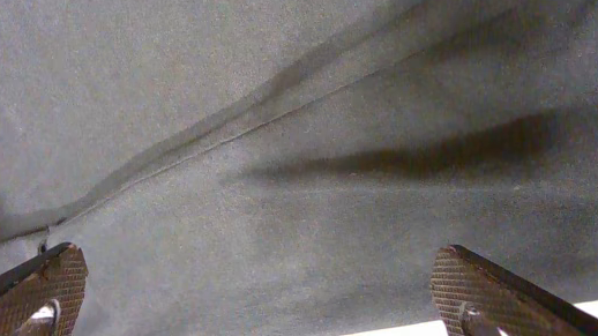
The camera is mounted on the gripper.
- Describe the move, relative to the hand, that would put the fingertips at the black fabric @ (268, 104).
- That's 0.004m right, 0.004m up and 0.101m forward.
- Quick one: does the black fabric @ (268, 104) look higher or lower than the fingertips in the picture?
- In the picture, the black fabric @ (268, 104) appears higher than the fingertips.
